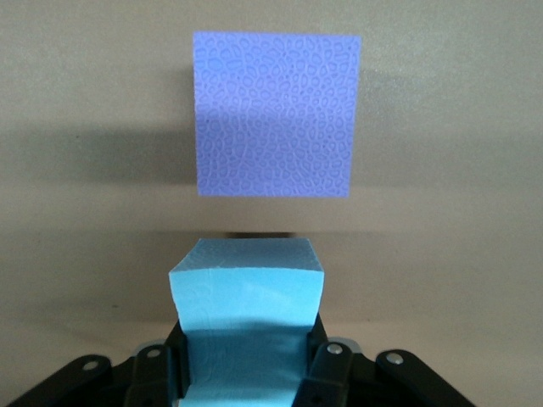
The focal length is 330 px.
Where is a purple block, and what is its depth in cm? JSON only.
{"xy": [276, 93], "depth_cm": 11.3}
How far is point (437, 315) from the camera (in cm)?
21.4
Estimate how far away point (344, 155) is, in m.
0.120
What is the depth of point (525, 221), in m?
0.199
